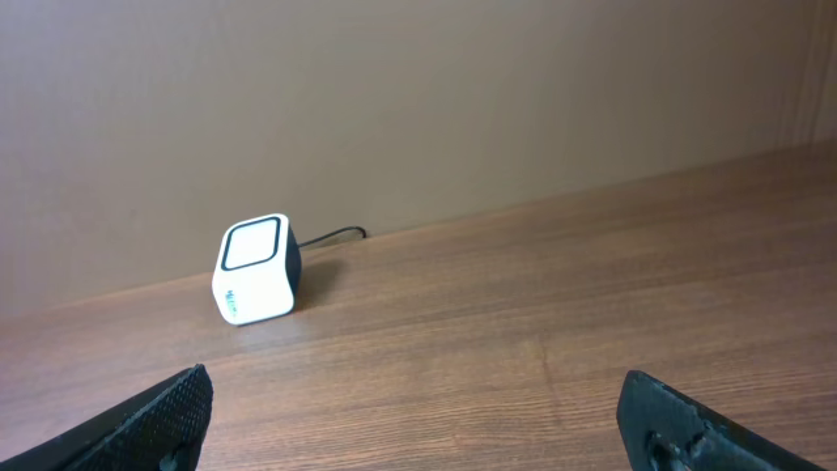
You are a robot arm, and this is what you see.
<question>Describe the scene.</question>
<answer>A small white and dark device with a black cable sits on a brown wood-grain surface, near a plain beige-grey wall. Two black gripper fingers show at the bottom corners, and the rest of the surface is mostly empty.</answer>
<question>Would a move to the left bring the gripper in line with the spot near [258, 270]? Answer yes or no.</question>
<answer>yes</answer>
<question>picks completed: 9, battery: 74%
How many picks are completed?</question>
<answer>9 picks are completed.</answer>
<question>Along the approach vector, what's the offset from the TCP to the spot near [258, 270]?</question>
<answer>0.351m.</answer>
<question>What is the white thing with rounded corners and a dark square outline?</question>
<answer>It looks like a small boxy electronic device, though its exact purpose isn't clear.</answer>
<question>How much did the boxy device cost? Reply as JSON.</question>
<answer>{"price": null, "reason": "can't tell from the photo"}</answer>
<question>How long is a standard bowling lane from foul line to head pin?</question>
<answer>It is 60 feet, or about 18.3 metres.</answer>
